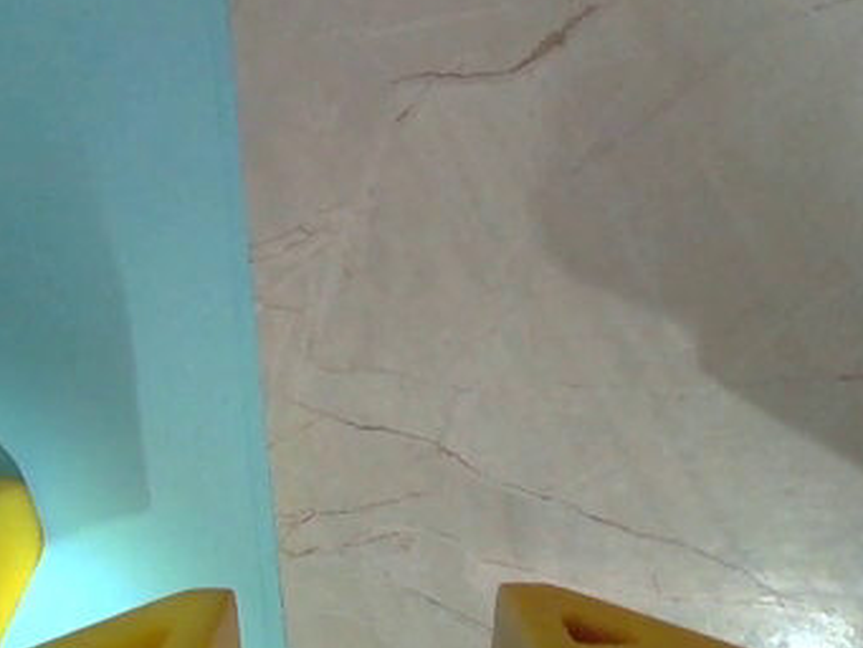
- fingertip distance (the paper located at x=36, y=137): 11.5 cm
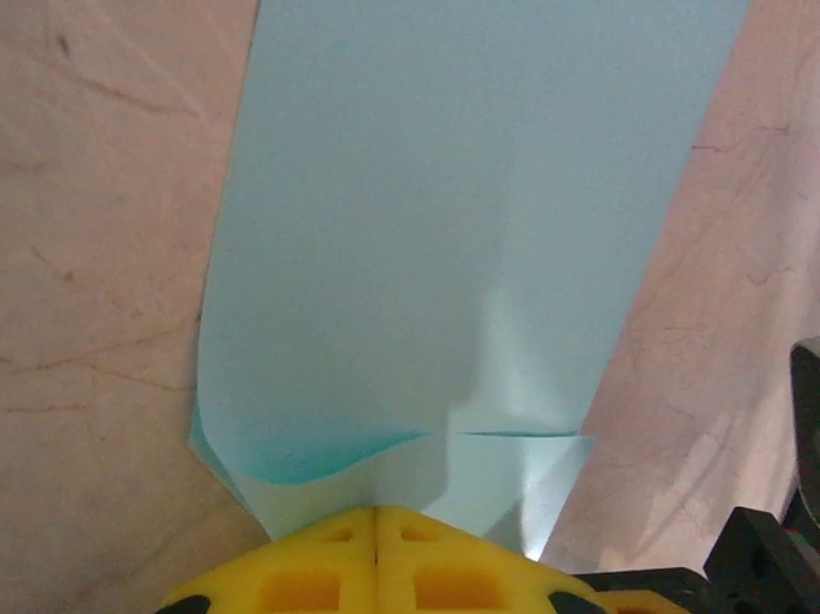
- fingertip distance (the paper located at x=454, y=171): 6.2 cm
